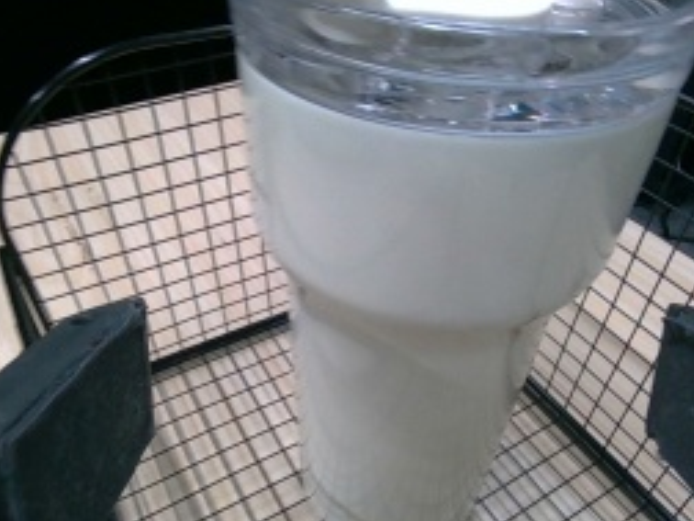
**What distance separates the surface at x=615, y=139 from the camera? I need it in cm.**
11.5 cm

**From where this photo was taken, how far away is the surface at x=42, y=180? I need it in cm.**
44.2 cm

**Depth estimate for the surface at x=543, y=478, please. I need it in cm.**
26.8 cm

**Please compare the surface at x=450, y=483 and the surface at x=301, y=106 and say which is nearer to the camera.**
The surface at x=301, y=106

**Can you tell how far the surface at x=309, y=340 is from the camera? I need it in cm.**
17.3 cm

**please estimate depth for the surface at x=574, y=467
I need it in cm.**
27.3 cm

